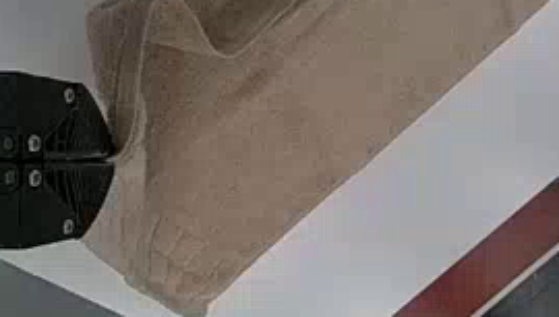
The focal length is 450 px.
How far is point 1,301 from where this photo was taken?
1330 mm

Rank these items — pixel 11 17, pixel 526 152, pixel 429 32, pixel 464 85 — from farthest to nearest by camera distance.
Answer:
1. pixel 526 152
2. pixel 464 85
3. pixel 429 32
4. pixel 11 17

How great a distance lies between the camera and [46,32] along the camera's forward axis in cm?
29.3

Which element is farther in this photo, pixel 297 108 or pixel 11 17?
pixel 297 108

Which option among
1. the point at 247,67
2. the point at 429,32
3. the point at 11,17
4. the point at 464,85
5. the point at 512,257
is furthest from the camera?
the point at 512,257

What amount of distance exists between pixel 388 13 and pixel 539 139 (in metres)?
0.308

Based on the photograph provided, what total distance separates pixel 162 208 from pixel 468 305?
284.7cm

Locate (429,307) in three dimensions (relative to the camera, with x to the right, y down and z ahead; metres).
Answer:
(0.846, 0.843, 2.566)

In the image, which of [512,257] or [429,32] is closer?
[429,32]

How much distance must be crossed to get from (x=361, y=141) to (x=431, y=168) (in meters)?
0.117

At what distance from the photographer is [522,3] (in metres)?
0.420

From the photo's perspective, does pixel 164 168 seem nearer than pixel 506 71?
Yes

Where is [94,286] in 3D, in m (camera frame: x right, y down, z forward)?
(-0.161, 0.111, 0.383)

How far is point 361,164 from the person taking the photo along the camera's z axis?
0.440 metres

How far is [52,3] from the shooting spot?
286mm

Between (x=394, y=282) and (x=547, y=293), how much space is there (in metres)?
3.212

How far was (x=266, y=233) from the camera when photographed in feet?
1.412

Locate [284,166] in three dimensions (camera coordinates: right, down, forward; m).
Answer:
(0.004, 0.007, 0.401)

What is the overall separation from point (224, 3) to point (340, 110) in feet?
0.470

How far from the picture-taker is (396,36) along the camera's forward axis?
1.245ft

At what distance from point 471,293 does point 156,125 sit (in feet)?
9.130

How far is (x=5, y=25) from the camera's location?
0.280 metres

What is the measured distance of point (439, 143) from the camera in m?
0.479
